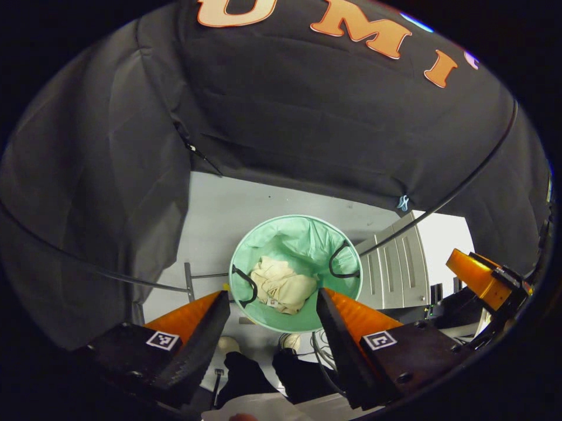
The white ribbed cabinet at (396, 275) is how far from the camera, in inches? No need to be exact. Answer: 23 in
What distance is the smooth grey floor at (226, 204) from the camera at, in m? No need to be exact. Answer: 1.16 m
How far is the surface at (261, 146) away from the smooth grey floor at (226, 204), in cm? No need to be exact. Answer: 49 cm
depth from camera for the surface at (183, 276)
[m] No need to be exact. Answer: 0.88 m
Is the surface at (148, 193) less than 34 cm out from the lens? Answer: no
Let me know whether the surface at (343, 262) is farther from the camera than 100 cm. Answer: no
